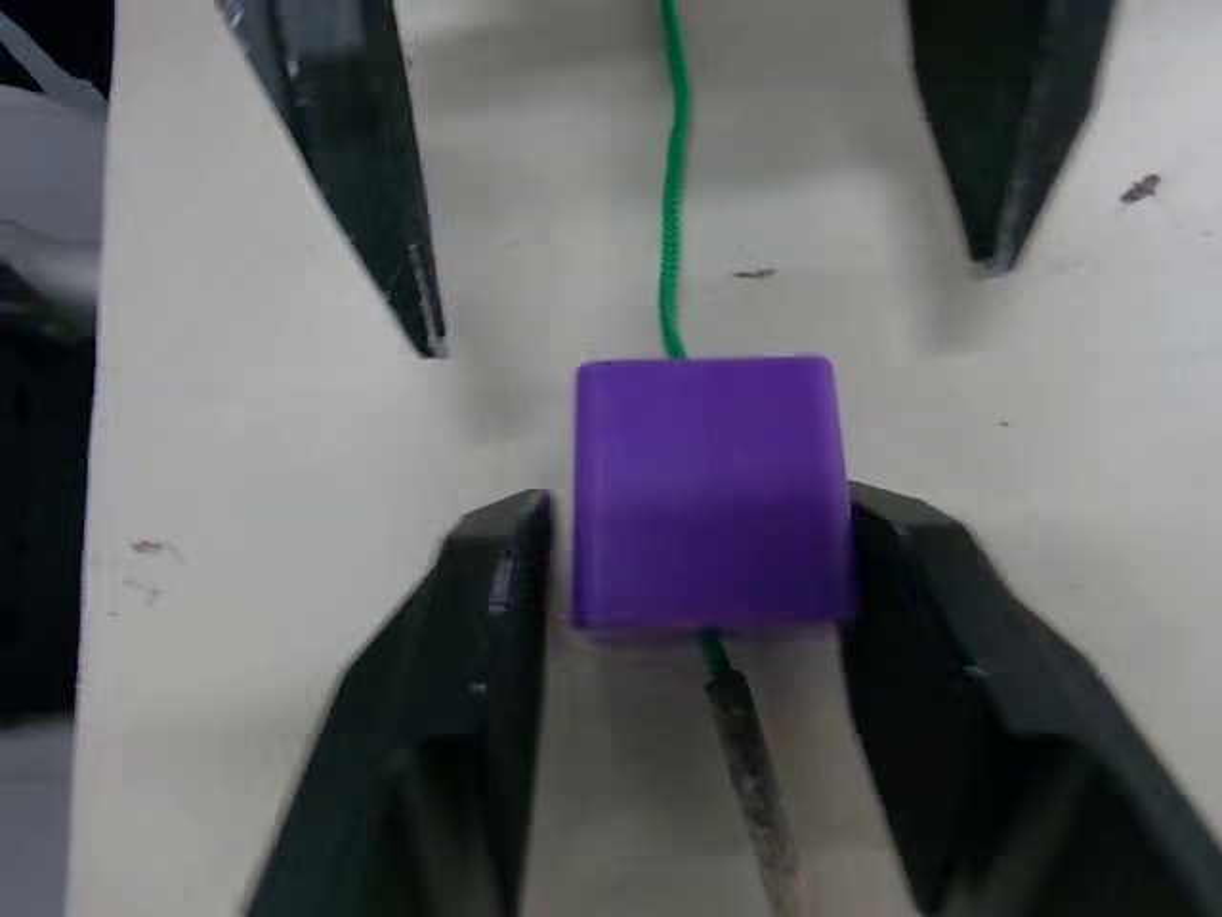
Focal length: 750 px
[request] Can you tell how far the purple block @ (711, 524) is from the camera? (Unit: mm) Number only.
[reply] 76
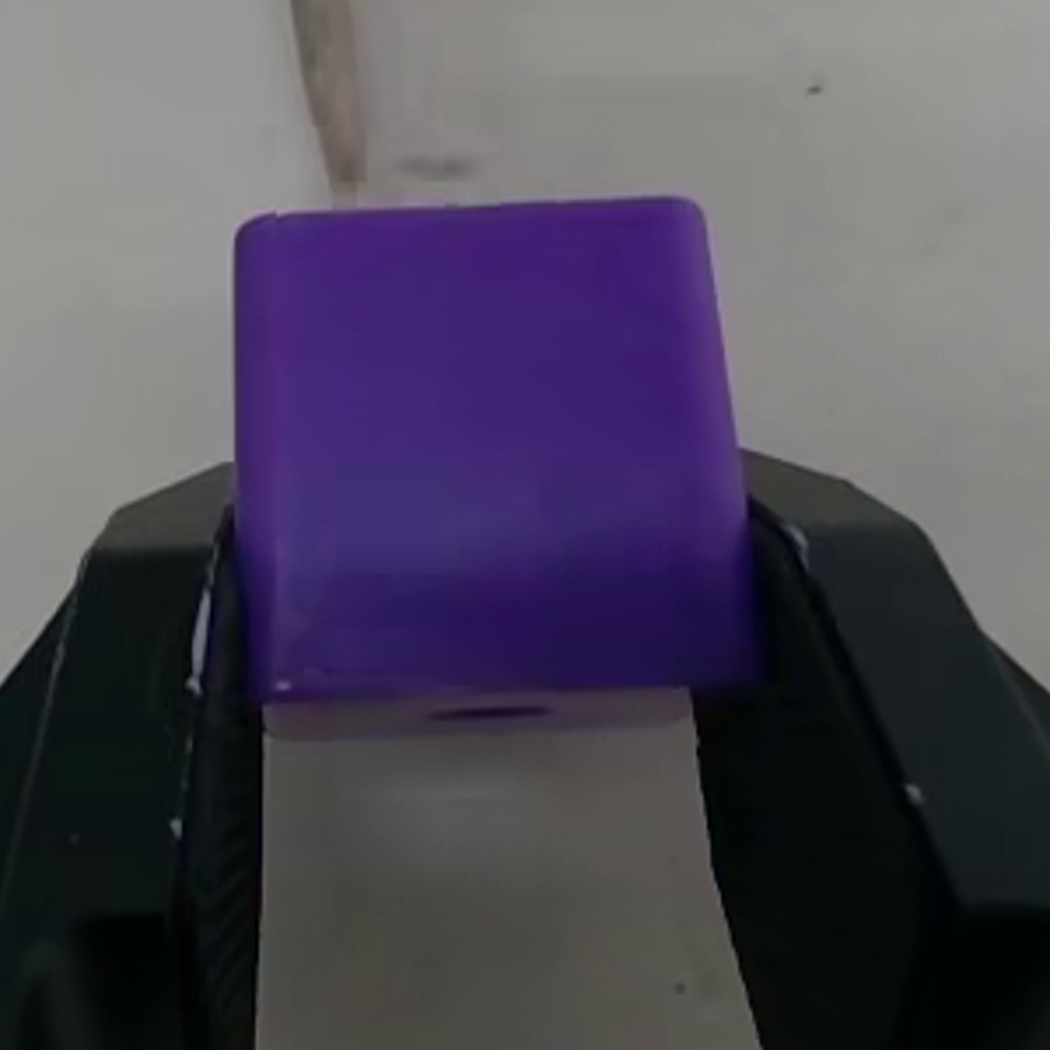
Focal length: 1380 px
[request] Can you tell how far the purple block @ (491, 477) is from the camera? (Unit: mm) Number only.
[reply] 76
